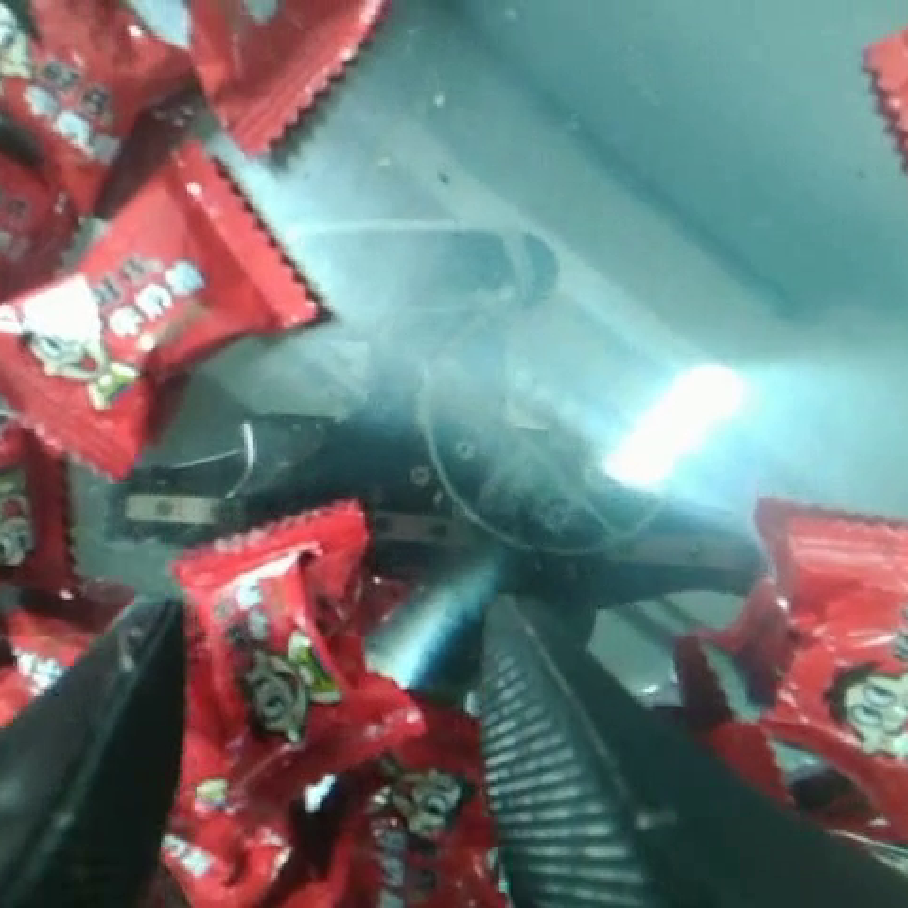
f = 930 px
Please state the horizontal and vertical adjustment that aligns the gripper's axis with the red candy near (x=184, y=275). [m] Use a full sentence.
To center the red candy near (x=184, y=275) on the tool axis, the gripper moves 0.021 meters left and 0.045 meters up.
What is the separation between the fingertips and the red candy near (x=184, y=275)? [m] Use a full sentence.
The gap from the gripper tips to the red candy near (x=184, y=275) is around 0.056 meters.
